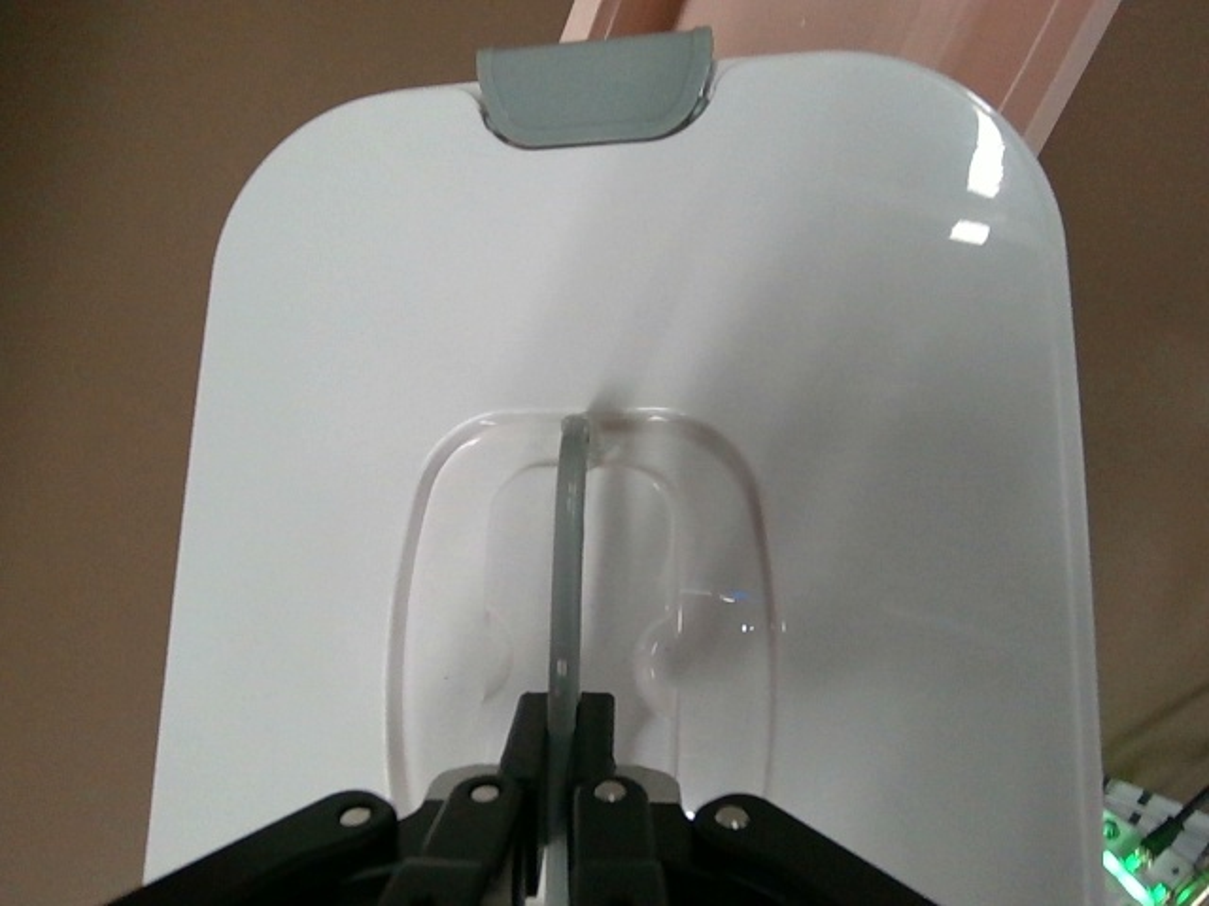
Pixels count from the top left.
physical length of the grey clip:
6 cm
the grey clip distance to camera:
19 cm
